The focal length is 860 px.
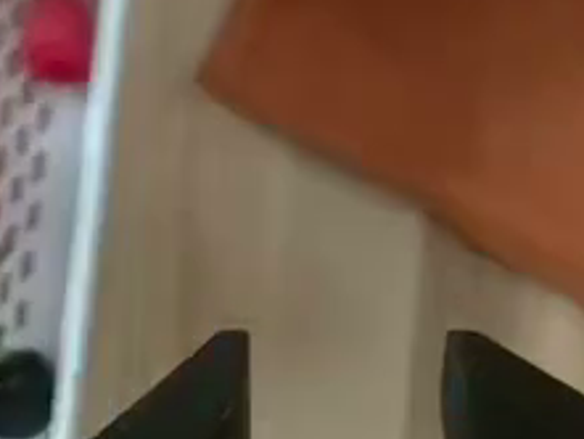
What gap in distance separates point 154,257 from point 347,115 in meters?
0.07

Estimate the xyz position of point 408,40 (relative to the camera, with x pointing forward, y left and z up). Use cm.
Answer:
(25.9, -3.5, 5.4)

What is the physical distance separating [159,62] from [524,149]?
0.369ft

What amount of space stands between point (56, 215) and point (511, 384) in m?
0.19

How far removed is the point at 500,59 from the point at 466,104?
0.054 feet

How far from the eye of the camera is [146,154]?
0.847ft

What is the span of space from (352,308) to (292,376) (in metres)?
0.03

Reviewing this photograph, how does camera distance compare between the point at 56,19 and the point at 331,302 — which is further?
the point at 331,302

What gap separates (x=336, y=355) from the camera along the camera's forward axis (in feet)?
0.87

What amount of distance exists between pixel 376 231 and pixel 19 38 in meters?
0.12

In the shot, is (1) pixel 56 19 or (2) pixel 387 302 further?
(2) pixel 387 302

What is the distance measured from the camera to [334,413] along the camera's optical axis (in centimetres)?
26.4

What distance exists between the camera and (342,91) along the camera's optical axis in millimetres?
257

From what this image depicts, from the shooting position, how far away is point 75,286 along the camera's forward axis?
17.2 cm

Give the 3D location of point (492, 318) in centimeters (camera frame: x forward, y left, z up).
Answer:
(27.2, -6.4, -3.1)

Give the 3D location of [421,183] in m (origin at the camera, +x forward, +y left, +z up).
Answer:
(0.256, -0.038, 0.011)

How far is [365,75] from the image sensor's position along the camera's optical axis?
258 millimetres

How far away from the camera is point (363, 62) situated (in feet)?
0.85

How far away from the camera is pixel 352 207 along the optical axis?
0.27 m

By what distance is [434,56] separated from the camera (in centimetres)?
25.8
